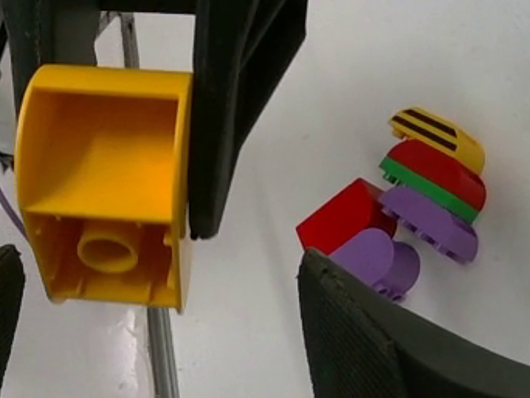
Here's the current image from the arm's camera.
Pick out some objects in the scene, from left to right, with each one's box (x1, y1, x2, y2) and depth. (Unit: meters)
red toy block: [296, 178, 397, 256]; 0.420 m
purple toy block: [330, 228, 420, 300]; 0.385 m
purple toy block: [380, 186, 479, 263]; 0.359 m
red toy block: [387, 139, 487, 211]; 0.386 m

